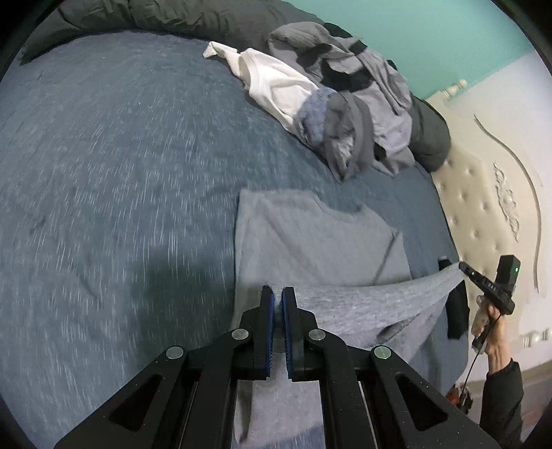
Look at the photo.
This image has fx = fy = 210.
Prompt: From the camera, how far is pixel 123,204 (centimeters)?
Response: I'd say 18.8 cm.

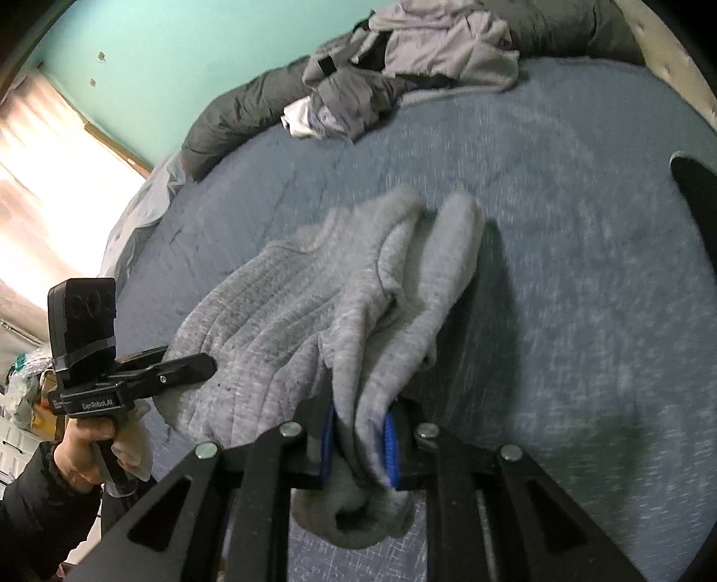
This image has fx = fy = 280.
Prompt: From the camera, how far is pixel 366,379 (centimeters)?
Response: I'd say 10.7 cm.

